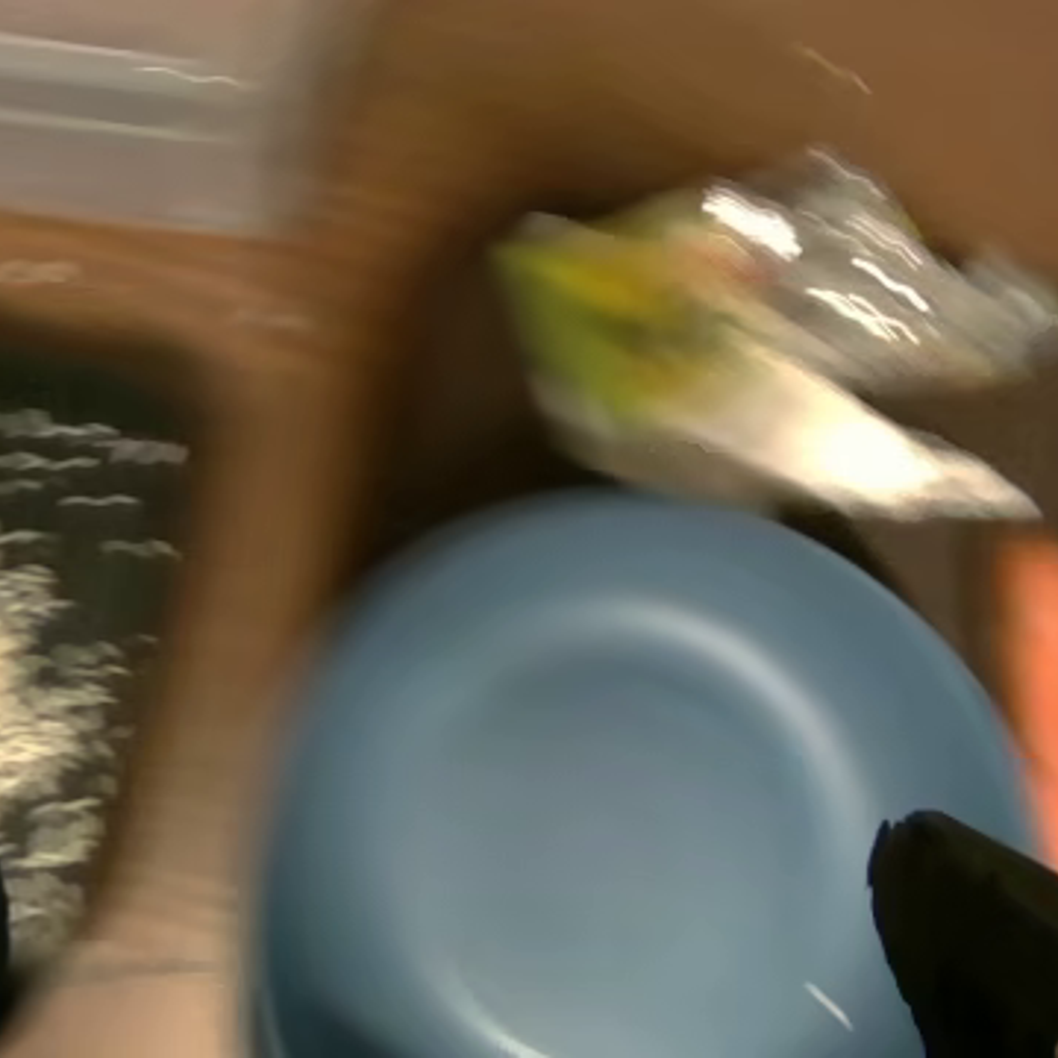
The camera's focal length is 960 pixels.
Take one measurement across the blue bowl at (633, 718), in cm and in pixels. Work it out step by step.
Actual span ≈ 19.5 cm
Edge pixels: (286, 774), (1018, 774)
Span in pixels = 1018 − 286 = 732 px
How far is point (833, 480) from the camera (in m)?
0.29
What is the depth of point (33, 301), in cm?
31.3
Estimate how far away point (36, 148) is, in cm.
30.7
